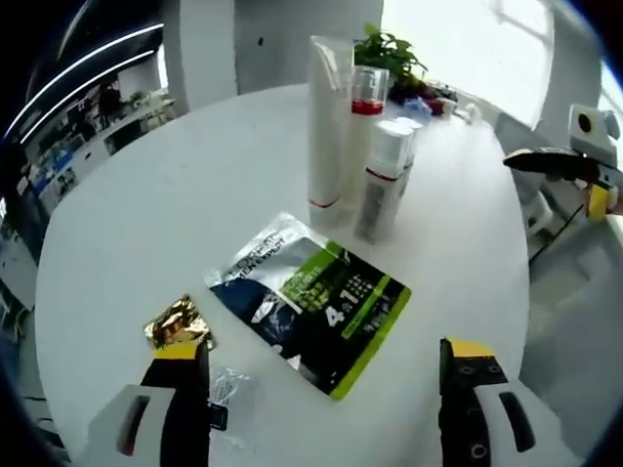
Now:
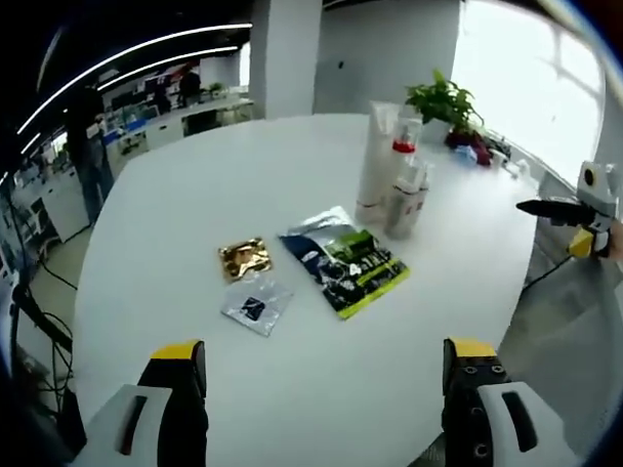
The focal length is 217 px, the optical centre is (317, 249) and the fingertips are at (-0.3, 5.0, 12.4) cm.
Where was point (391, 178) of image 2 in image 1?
[358, 158]
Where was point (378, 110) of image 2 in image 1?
[325, 51]
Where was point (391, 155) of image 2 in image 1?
[351, 121]
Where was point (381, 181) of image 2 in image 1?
[341, 164]
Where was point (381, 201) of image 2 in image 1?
[346, 192]
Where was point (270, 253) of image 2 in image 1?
[206, 320]
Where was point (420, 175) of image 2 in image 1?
[403, 147]
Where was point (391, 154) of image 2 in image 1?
[351, 120]
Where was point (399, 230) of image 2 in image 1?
[379, 231]
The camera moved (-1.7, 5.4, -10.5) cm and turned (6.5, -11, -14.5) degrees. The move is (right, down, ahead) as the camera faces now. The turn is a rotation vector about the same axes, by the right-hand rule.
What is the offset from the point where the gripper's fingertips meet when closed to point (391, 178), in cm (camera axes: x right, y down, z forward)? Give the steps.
Same point in image 1: (358, 158)
Lens distortion: too large to triangulate
Estimated depth: about 29.4 cm
Right of the camera: about 10.9 cm
Down from the camera: about -10.5 cm
Offset = (right, down, depth) - fingertips = (10.9, -10.5, 29.4) - (-0.3, 5.0, 12.4) = (11.2, -15.5, 17.0) cm
Between the fingers? no
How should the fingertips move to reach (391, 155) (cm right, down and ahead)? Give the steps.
Same point in image 1: (351, 121)
Lens distortion: too large to triangulate
Estimated depth: about 27.1 cm
Right of the camera: about 10.4 cm
Down from the camera: about -13.3 cm
Offset = (right, down, depth) - fingertips = (10.4, -13.3, 27.1) - (-0.3, 5.0, 12.4) = (10.7, -18.3, 14.7) cm
Between the fingers? no
